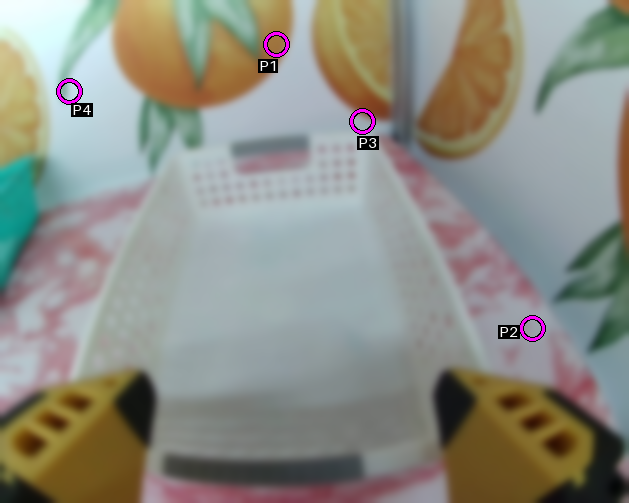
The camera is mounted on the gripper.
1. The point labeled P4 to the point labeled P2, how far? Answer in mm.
657mm
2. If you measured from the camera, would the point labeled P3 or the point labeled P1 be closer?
the point labeled P1
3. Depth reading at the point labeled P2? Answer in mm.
213mm
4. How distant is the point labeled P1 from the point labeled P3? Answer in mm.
196mm
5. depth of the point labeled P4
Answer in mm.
375mm
